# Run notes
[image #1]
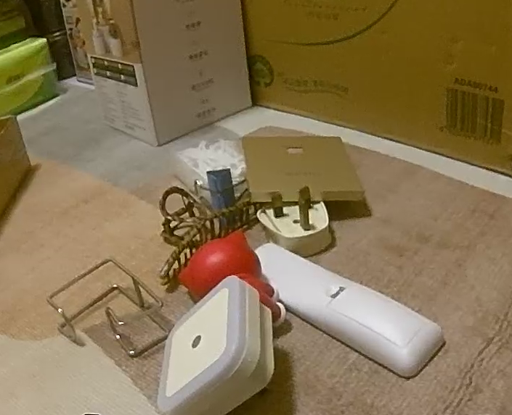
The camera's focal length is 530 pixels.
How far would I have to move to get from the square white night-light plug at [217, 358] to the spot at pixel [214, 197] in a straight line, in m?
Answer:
0.188 meters.
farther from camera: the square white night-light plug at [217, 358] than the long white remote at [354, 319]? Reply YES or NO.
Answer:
NO.
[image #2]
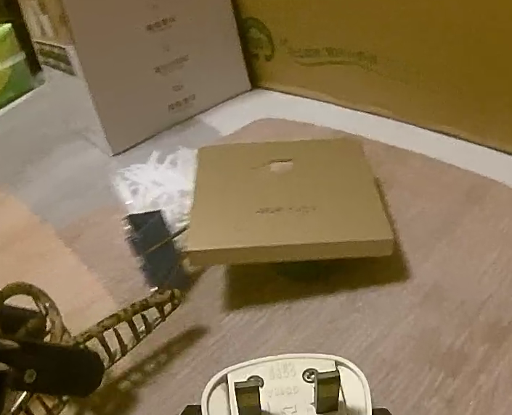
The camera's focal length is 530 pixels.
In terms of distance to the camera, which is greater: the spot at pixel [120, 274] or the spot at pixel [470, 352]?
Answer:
The spot at pixel [120, 274].
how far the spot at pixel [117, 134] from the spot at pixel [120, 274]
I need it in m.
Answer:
0.154 meters.
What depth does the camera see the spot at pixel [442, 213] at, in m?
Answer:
0.264 meters.
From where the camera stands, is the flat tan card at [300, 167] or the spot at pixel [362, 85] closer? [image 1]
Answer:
The flat tan card at [300, 167].
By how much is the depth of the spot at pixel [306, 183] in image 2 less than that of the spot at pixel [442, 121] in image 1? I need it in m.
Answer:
0.213 meters.
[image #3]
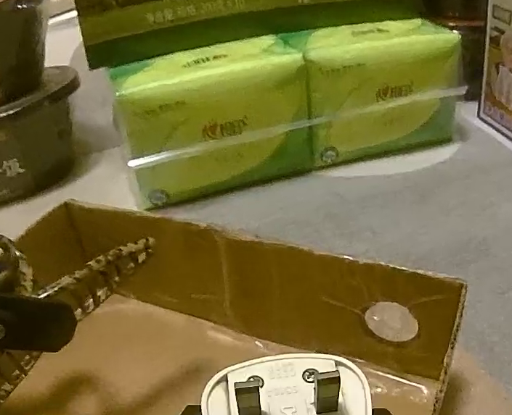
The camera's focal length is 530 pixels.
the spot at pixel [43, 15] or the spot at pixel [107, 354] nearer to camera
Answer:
The spot at pixel [107, 354].
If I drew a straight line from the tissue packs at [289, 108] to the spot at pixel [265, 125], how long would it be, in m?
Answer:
0.021 meters.
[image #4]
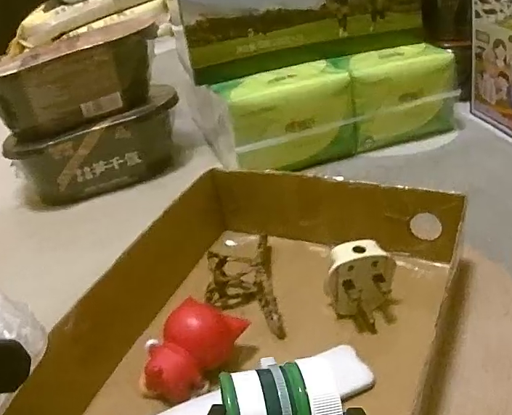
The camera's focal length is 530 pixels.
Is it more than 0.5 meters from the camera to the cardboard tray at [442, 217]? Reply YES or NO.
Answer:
NO.
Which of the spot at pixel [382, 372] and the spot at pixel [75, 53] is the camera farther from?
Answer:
The spot at pixel [75, 53].
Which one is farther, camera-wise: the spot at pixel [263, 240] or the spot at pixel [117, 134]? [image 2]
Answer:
The spot at pixel [117, 134].
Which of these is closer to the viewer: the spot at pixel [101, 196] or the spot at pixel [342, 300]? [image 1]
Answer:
The spot at pixel [342, 300].
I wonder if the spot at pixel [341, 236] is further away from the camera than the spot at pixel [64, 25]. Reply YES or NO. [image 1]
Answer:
NO.
